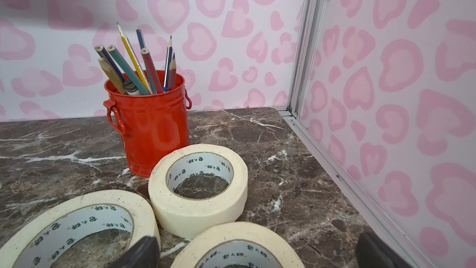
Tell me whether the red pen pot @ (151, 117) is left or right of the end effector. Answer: left
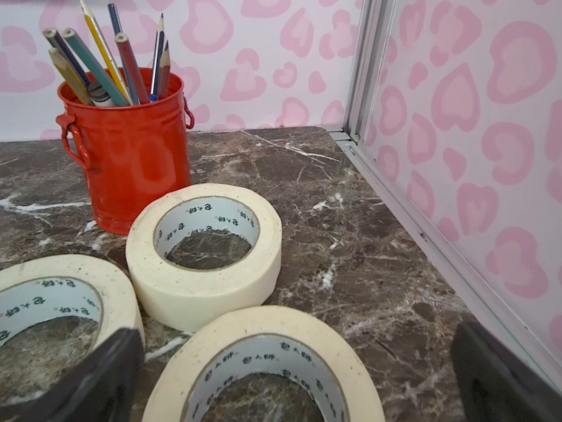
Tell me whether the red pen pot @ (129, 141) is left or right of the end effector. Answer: left
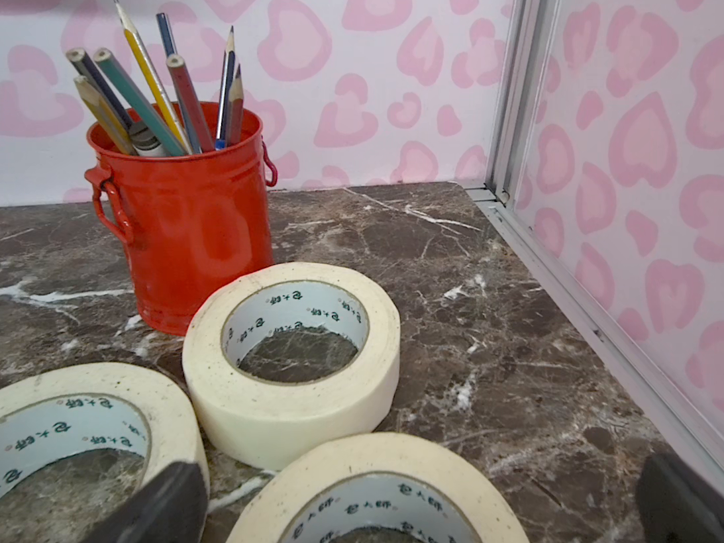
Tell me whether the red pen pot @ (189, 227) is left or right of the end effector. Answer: left
